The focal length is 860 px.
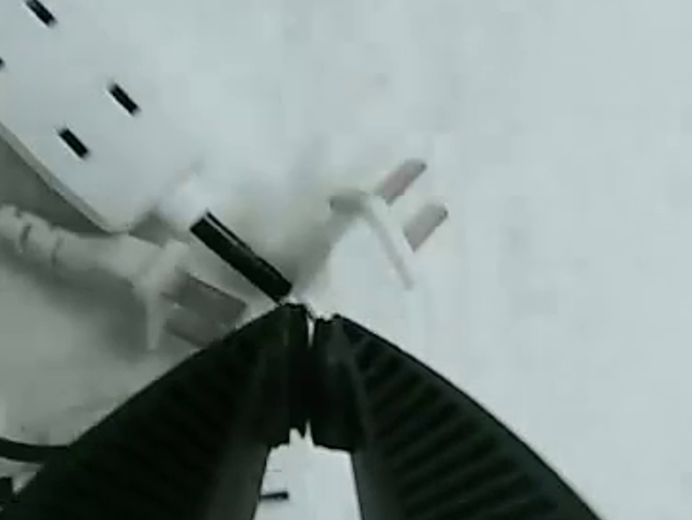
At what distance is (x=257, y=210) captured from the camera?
17.6 centimetres

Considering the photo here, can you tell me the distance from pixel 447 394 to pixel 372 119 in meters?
0.08

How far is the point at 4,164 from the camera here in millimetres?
171

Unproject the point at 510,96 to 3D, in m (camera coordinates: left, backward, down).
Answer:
(-0.035, -0.180, -0.034)

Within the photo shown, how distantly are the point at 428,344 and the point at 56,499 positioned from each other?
0.10 m

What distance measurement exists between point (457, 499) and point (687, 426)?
0.360 feet

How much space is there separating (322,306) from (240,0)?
0.218 ft

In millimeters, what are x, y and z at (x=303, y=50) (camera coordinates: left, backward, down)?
(9, -177, -43)

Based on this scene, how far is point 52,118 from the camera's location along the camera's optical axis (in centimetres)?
15.3

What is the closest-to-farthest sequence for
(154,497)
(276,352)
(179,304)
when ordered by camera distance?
1. (154,497)
2. (276,352)
3. (179,304)

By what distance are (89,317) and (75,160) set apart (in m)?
0.04

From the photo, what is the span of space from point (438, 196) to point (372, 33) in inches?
1.44

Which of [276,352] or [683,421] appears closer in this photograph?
[276,352]

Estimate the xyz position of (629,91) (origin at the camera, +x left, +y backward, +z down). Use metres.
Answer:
(-0.060, -0.182, -0.036)

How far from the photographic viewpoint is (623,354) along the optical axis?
0.18 meters

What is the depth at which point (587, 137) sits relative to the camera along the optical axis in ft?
0.60

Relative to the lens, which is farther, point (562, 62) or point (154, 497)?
point (562, 62)

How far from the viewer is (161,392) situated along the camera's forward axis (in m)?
0.11

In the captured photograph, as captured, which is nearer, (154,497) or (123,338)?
(154,497)

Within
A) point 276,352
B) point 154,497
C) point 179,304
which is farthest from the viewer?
point 179,304

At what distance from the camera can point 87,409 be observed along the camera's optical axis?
0.569 ft

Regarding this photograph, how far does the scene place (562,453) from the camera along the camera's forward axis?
0.18m

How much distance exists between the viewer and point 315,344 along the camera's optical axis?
131mm
